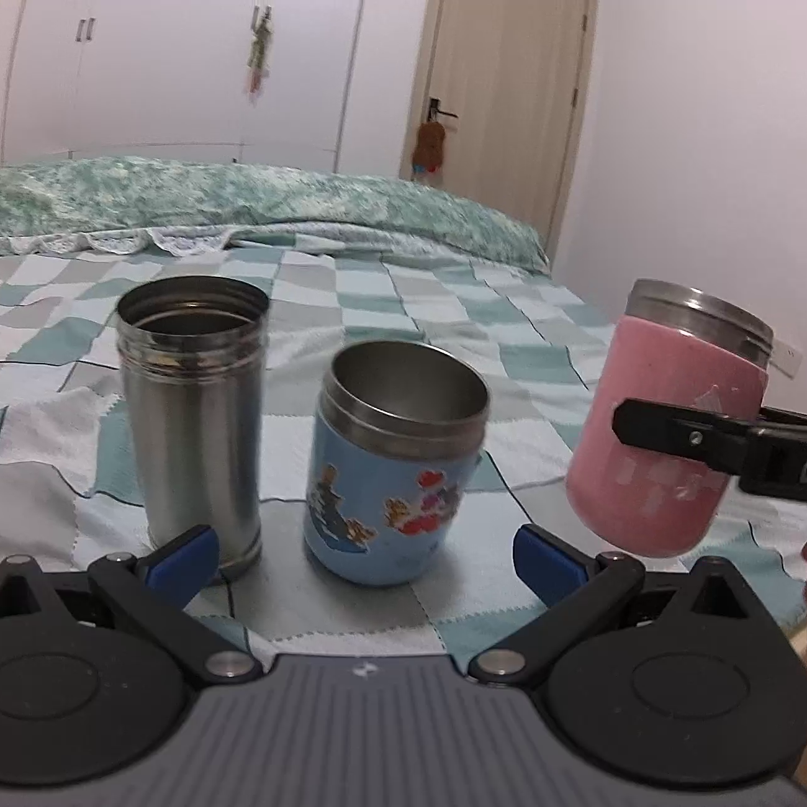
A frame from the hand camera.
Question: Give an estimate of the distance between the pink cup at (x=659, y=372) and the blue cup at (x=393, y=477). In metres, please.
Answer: 0.120 metres

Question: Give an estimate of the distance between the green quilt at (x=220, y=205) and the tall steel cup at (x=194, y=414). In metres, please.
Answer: 0.882 metres

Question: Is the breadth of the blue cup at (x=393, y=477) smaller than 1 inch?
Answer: nope

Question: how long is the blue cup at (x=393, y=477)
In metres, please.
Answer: 0.131 metres

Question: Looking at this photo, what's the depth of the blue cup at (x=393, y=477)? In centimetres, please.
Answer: 19.3 centimetres

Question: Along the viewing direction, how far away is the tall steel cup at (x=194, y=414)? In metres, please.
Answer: 0.169 metres

